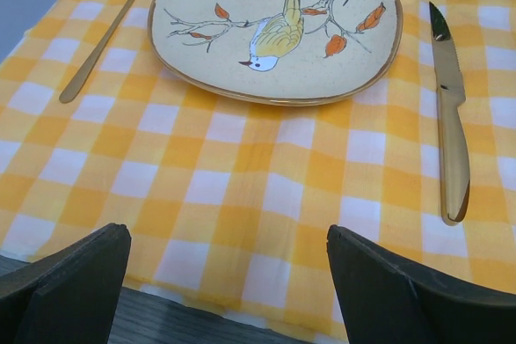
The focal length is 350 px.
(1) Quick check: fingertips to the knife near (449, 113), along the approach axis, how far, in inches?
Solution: Looks like 4.6 inches.
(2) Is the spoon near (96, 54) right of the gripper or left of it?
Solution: I'm going with left.
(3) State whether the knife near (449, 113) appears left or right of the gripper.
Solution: Should be right.
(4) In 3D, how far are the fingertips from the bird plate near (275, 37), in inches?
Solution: I estimate 7.6 inches.
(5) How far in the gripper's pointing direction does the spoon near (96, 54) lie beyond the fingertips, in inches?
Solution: About 7.3 inches.
